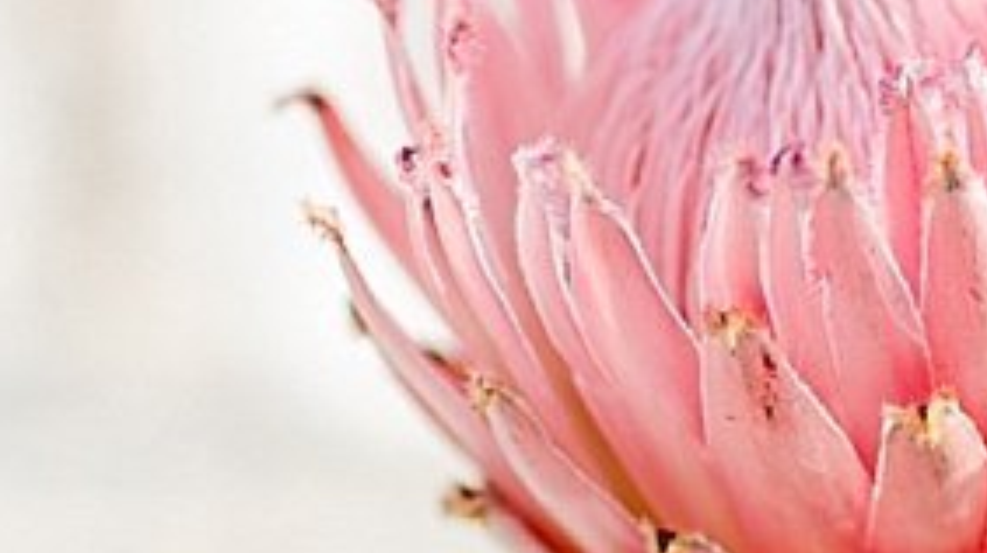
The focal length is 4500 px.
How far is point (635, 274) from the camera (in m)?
0.344
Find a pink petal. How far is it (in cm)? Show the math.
Pixel: (610, 327)
Edges: (537, 148), (684, 516)
Apparent span = √((684 − 537)² + (516 − 148)²) = 396 px
Real span ≈ 3.0 cm
Distance = focal length × real span ÷ apparent span = 4500 × 3.0 ÷ 396 = 34.1 cm
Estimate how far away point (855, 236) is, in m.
0.339
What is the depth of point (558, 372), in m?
0.356
